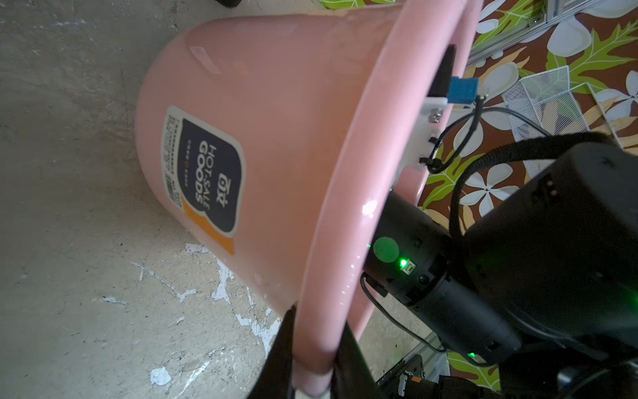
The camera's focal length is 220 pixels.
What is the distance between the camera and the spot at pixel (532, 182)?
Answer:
10.0 cm
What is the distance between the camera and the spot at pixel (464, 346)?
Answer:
13.1 cm
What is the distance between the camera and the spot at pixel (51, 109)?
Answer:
16.5 cm
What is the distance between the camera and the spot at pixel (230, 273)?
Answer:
24.5 cm
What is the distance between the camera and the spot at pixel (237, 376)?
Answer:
23.2 cm
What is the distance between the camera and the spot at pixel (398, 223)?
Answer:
14.3 cm
